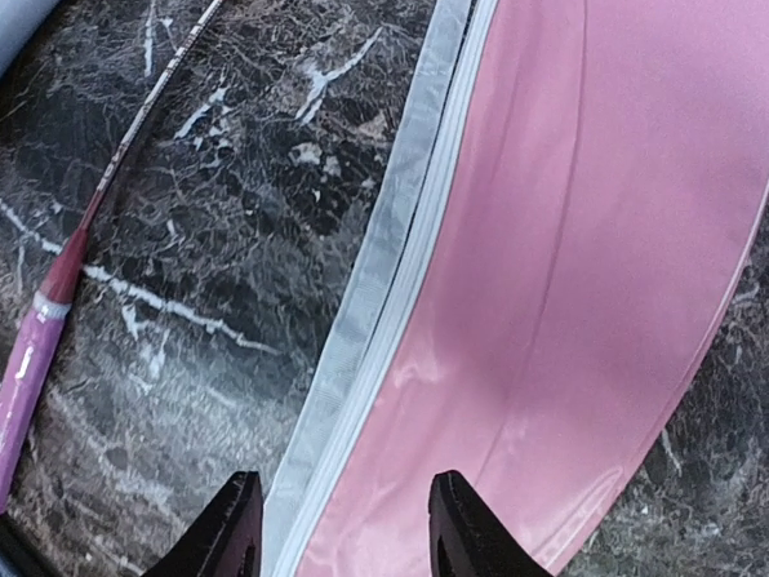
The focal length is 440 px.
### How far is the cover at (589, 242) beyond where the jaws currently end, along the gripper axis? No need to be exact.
102 millimetres

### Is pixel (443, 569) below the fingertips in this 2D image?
Yes

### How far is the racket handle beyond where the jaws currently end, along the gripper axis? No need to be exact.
91 millimetres

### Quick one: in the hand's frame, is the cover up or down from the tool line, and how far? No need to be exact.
Up 22 millimetres

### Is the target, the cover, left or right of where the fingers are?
Right

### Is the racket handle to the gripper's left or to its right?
Left

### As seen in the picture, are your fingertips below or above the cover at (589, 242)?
Below

